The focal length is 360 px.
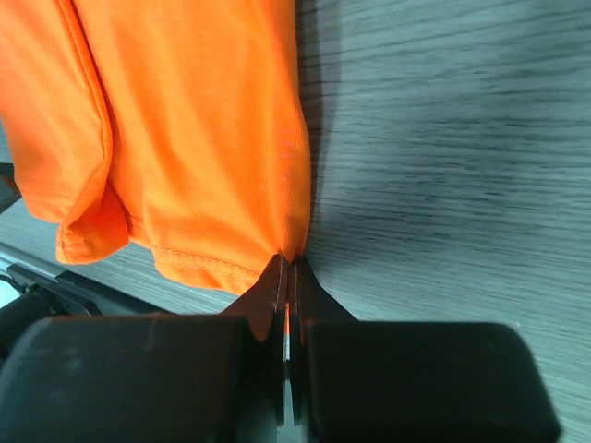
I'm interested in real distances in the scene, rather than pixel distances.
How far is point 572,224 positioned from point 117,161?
0.596 ft

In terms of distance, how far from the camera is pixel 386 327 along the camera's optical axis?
0.034 metres

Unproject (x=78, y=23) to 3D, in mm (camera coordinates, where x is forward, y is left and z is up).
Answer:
(145, 88, 80)

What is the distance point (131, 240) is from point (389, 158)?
0.544ft

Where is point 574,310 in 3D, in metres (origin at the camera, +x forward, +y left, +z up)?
(0.097, -0.076, -0.024)

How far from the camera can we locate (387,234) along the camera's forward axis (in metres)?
0.118

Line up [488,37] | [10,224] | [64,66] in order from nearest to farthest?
[488,37], [64,66], [10,224]

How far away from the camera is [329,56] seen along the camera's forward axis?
0.098 meters

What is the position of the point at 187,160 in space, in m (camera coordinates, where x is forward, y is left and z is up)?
(0.146, 0.044, 0.025)

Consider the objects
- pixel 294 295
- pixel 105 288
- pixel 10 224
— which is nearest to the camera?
pixel 294 295

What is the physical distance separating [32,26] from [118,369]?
19.0cm

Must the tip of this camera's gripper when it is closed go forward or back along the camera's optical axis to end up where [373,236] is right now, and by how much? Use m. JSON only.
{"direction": "back", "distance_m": 0.027}

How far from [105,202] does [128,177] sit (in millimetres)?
25

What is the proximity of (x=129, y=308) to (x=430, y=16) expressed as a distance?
284 mm

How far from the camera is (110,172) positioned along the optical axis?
0.602 feet

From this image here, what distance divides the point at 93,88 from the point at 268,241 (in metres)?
0.101

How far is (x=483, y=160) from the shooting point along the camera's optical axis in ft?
0.297

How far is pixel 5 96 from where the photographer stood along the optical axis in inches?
8.02

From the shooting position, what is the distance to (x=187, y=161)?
0.146 m

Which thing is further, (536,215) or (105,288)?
(105,288)

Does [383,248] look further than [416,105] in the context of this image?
Yes

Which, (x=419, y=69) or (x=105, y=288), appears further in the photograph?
(x=105, y=288)

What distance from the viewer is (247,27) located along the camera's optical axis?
0.345ft

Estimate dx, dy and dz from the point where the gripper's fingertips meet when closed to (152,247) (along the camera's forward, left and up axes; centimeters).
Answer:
(3.4, 7.0, 0.4)

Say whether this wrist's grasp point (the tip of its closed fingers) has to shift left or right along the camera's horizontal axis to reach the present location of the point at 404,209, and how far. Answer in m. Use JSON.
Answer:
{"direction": "right", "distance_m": 0.035}

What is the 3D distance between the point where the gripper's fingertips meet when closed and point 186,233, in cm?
5.2

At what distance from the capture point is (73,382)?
3.1 centimetres
